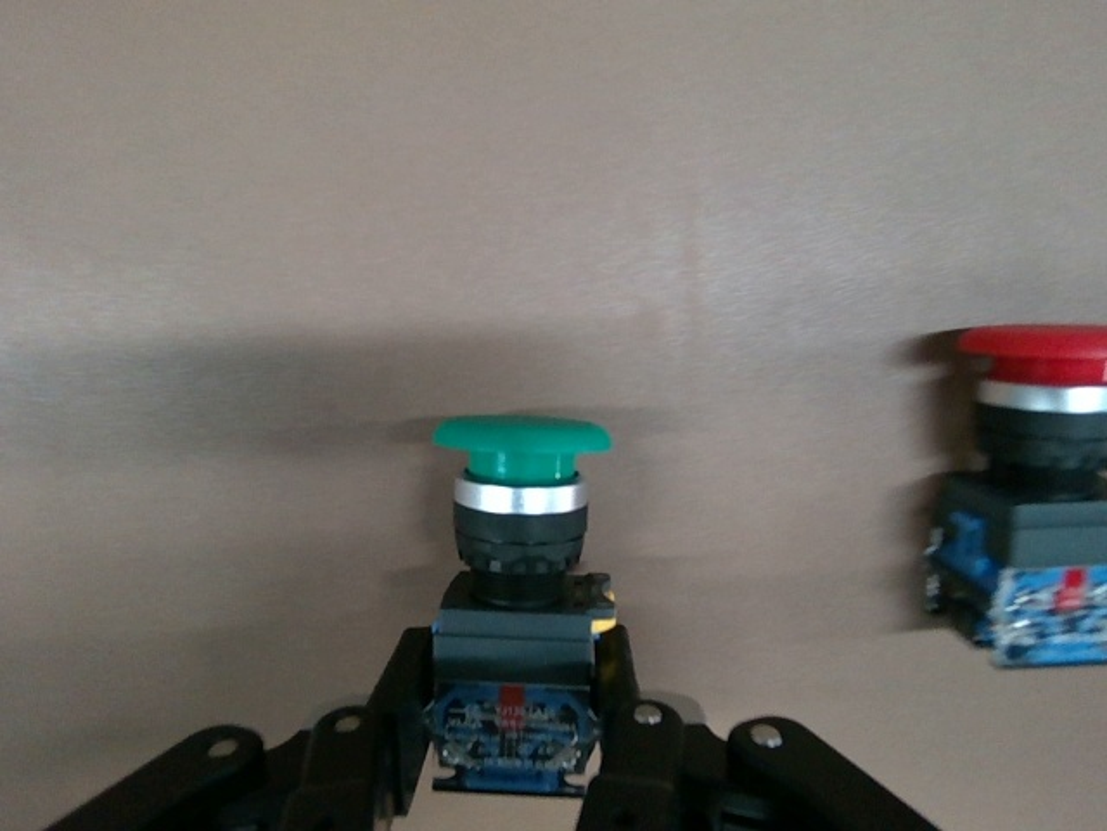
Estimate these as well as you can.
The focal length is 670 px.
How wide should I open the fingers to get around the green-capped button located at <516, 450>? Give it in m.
0.015 m
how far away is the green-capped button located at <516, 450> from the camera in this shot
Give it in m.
0.139 m
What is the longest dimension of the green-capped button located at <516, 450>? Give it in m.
0.030 m
